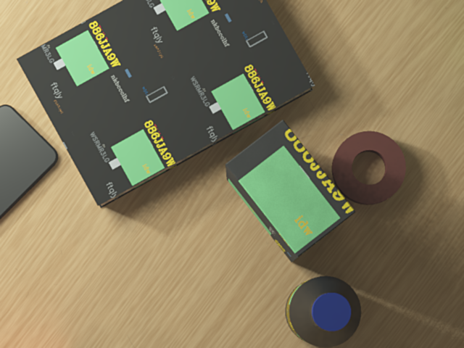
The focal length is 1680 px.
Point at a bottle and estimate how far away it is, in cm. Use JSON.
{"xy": [323, 311], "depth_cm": 131.9}
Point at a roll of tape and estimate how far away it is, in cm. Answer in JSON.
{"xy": [380, 149], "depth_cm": 154.2}
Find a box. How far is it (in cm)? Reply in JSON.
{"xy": [287, 191], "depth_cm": 139.1}
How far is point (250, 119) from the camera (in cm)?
152.9
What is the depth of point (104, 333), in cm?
154.8
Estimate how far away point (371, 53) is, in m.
1.569
